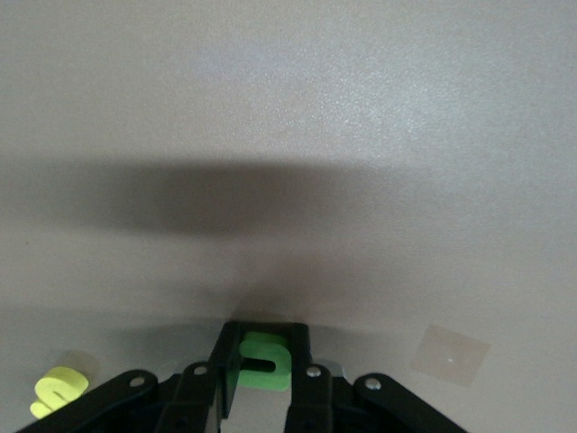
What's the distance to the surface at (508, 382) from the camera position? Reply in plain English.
In this image, the depth of the surface at (508, 382) is roughly 15.9 cm.
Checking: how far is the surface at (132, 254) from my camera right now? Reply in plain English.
From the lens, the surface at (132, 254) is about 15.6 cm away.
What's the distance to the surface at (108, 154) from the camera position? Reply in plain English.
The range from the camera to the surface at (108, 154) is 14.8 cm.
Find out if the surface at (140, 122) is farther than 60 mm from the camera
yes
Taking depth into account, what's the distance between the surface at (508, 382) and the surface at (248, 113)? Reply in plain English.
The estimated distance from the surface at (248, 113) to the surface at (508, 382) is 16.8 cm.
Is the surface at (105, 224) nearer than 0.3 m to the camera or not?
yes
